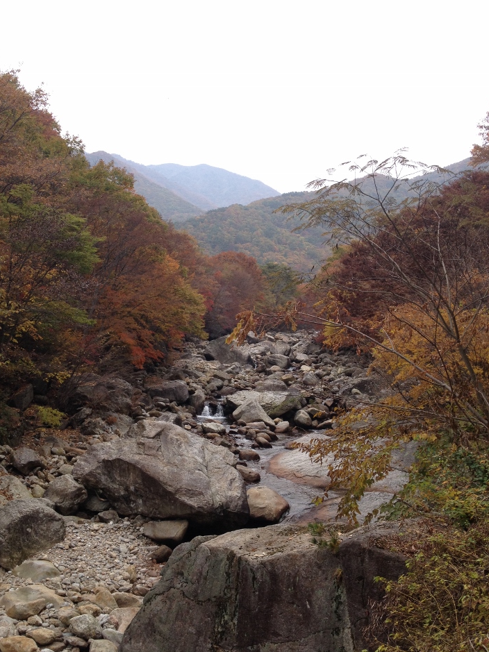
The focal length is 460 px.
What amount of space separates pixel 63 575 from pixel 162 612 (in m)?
3.10

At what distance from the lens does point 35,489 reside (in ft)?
32.9

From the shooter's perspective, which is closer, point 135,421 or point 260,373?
point 135,421

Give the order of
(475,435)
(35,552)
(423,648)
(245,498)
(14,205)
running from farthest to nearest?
(14,205), (245,498), (35,552), (475,435), (423,648)

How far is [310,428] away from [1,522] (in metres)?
11.6

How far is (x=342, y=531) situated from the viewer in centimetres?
522

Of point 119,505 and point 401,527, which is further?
point 119,505

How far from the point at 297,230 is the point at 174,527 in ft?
22.0

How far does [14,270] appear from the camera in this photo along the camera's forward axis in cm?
1118

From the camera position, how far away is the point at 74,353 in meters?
14.0

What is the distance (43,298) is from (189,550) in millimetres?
8167

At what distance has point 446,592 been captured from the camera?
362 cm

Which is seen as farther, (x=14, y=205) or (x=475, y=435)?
(x=14, y=205)

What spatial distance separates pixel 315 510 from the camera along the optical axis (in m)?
10.1

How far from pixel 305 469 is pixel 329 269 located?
14366 millimetres

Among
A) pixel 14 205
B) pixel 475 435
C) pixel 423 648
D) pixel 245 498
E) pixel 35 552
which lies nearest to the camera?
pixel 423 648

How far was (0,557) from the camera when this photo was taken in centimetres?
748

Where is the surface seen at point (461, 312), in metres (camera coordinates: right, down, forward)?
(3.73, -0.23, 7.86)

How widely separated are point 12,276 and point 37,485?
4.87m

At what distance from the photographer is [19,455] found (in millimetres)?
10830

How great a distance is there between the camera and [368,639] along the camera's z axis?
4092mm

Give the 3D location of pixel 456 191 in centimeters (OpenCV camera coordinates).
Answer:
(912, -581, 1972)

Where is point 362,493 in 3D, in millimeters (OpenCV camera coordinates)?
(1207, 1716, 4684)
